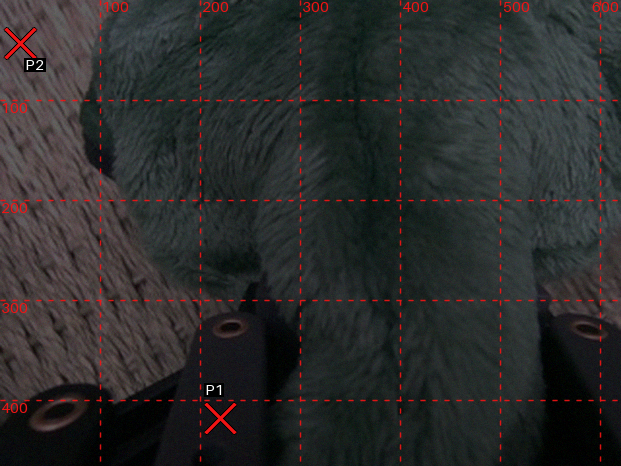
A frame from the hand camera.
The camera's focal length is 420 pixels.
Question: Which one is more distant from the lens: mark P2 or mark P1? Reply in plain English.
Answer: Mark P2, it's more distant.

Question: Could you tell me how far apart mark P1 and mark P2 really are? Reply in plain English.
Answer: Close to 19.5 cm.

